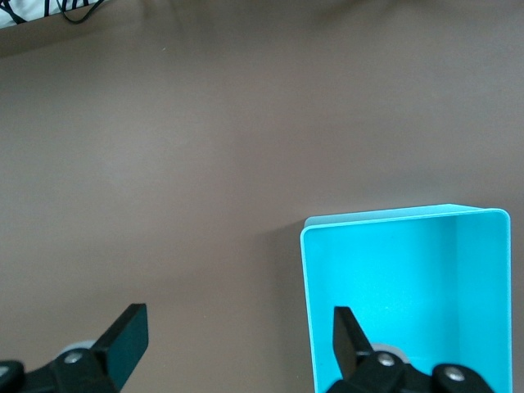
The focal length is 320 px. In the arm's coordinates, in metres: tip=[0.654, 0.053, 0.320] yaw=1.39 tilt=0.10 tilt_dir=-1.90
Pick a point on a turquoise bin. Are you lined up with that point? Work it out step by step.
Turquoise bin: pixel (421, 274)
Where the gripper would land: (275, 215)
Gap right in the picture ≈ 0.215 m
Gap up in the picture ≈ -0.088 m
Picture right, in the arm's axes = (cos(yaw), sin(yaw)) = (cos(1.39), sin(1.39)) = (0.180, 0.984)
Picture up, in the arm's axes = (-sin(yaw), cos(yaw)) = (-0.984, 0.180)
Move = gap right × picture right + gap up × picture up = 0.215 × (0.180, 0.984) + (-0.088) × (-0.984, 0.180) = (0.125, 0.196) m
Goal = tip + move = (0.654, 0.053) + (0.125, 0.196) = (0.779, 0.249) m
Distance to move = √(0.125² + 0.196²) = 0.232 m
Lined up (within 0.02 m)? 0.232 ≥ 0.02, so no
